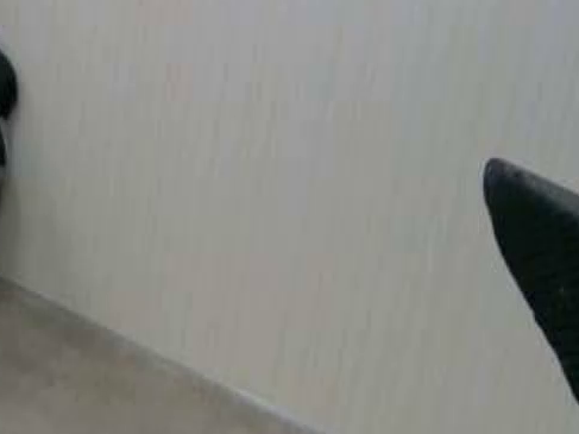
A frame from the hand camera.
What distance separates the surface at (12,83) from the camera? Answer in a sentence. It's 111.8 centimetres away.
Which one's further back, the surface at (527,46) or the surface at (178,251)? Answer in a sentence. The surface at (178,251) is the farther one.
Is the surface at (297,278) more distant from the camera than 300 centimetres? nope
Give the depth of the surface at (460,130) relative to the camera. Tell me briefly. Close to 100.3 centimetres.
Give me the depth of the surface at (192,36). Answer in a sentence. It's about 106.1 centimetres away.
